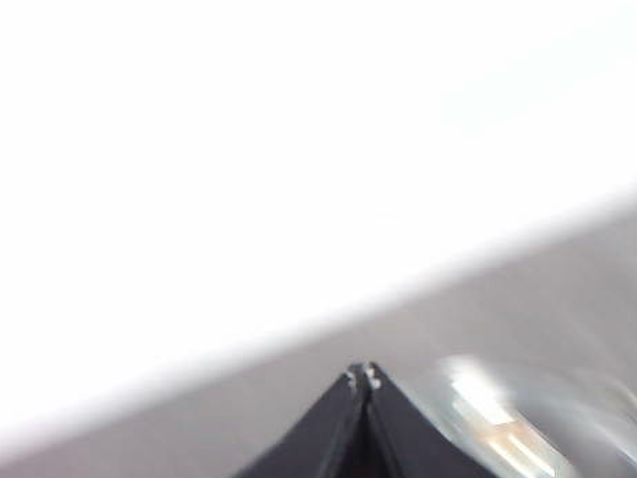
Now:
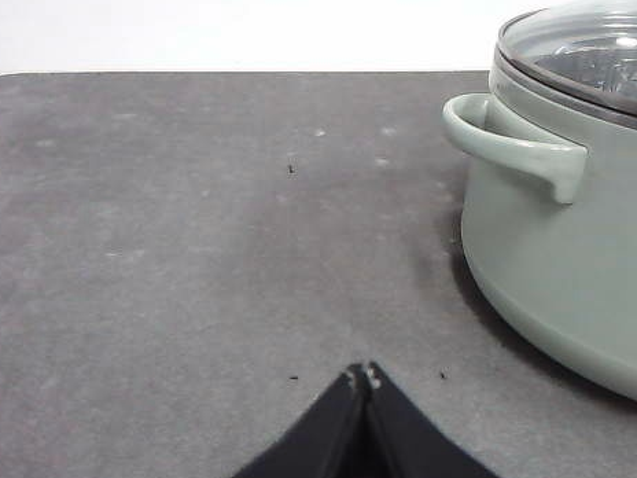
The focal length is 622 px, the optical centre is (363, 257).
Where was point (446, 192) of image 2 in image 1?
out of view
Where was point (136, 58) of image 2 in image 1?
[2, 415]
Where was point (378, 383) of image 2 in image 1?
on the gripper
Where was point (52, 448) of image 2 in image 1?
out of view
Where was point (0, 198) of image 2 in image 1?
out of view
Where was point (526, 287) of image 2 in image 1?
out of view
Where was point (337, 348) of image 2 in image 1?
out of view
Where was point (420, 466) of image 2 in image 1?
on the gripper
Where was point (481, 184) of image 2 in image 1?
out of view
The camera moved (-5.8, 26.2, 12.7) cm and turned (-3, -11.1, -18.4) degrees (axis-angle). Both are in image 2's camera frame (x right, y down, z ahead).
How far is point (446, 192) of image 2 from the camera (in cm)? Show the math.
Match in image 1: out of view, so can't triangulate
Estimated depth ~ 48.0 cm
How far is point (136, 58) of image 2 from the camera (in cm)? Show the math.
Match in image 1: (2, 415)
Lens distortion: small
With the camera's turn undone = (2, 415) rotated by (3, 11.1, 18.4) degrees = (126, 277)
Disparity in y = 277 - 58 = 219 px
Pixels from centre = 277 - 257 = 20 px
Depth = (focal length * move down - pixels from centre * move ahead) / disparity = (622 * 26.2 - 20 * 12.7) / 219 = (16296.4 - 254) / 219 = 16042.4 / 219 = 73.3 cm
